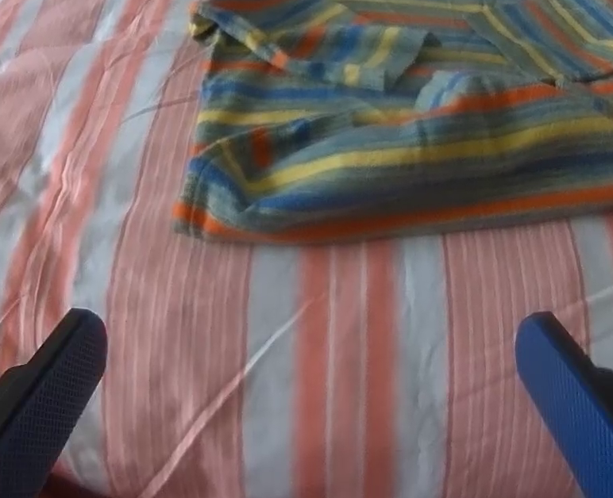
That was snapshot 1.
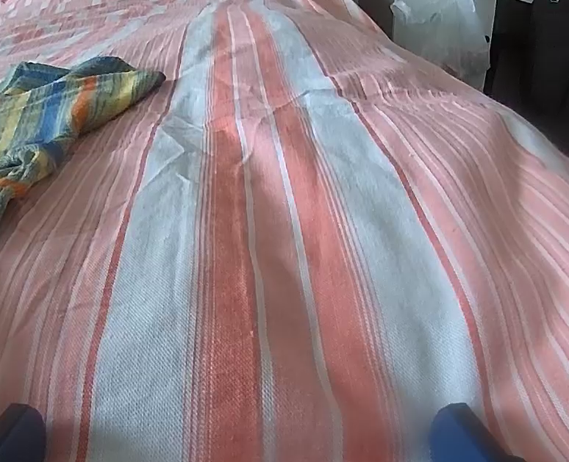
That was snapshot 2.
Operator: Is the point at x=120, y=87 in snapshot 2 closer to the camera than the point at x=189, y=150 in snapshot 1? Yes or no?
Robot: Yes.
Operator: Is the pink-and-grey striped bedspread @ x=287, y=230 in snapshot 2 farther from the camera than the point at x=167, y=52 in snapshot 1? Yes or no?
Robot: No.
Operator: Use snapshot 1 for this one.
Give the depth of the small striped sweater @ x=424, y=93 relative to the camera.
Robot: 27.8 cm.
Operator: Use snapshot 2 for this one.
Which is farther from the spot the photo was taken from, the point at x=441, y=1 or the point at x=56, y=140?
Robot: The point at x=441, y=1.
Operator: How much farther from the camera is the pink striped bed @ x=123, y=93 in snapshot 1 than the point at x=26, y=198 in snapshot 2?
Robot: 18.4 cm.
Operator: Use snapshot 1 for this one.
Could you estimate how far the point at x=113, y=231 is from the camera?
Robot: 28.7 cm.
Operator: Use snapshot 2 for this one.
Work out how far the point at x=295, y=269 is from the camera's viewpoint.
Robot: 13.2 cm.
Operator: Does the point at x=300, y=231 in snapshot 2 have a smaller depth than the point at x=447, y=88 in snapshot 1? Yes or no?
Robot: Yes.
